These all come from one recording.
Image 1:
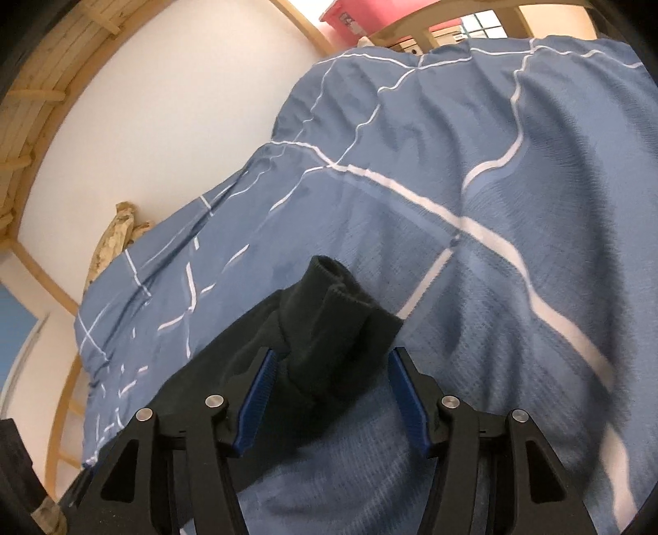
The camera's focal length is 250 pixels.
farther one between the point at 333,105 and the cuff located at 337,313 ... the point at 333,105
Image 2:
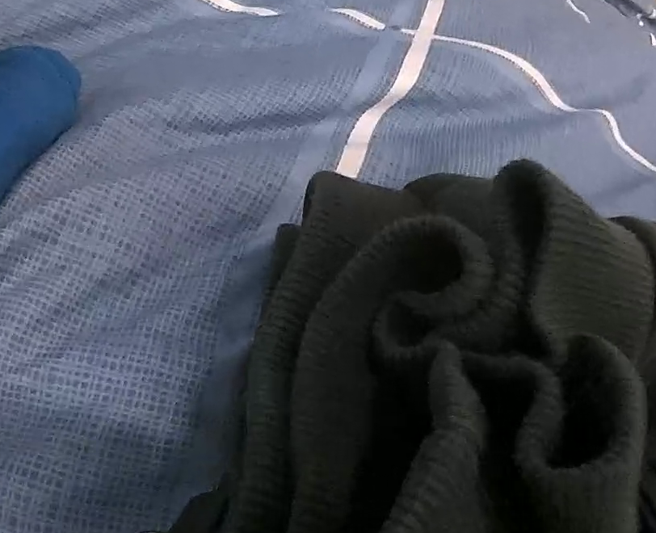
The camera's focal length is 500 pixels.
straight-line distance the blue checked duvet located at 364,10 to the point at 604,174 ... 5.8 inches
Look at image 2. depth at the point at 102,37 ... 7.0 inches
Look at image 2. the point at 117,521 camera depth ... 3.8 inches
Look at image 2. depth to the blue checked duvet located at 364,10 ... 8.8 inches
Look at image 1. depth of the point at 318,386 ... 4.5 inches
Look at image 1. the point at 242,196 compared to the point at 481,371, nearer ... the point at 481,371
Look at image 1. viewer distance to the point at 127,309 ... 25.1 inches
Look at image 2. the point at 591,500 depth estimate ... 2.4 inches
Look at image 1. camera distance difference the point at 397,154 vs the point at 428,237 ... 3.8 inches
